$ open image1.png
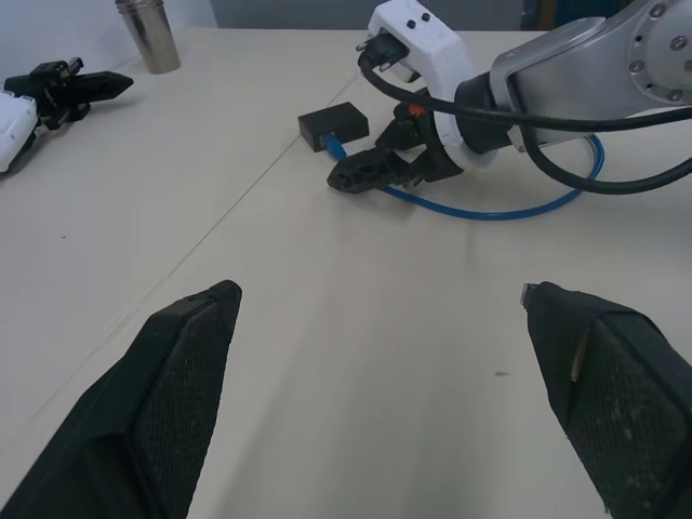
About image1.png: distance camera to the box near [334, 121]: 394 mm
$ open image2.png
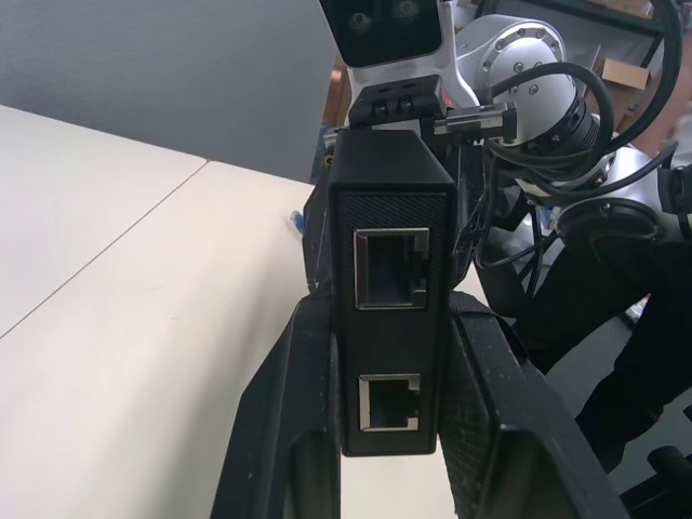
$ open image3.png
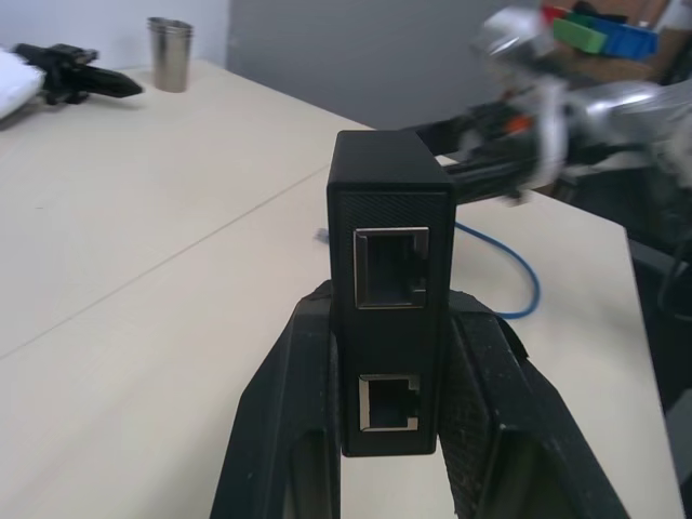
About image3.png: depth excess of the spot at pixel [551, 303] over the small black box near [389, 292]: 333 mm
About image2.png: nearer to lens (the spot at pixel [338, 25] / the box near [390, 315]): the box near [390, 315]
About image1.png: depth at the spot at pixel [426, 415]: 201 mm
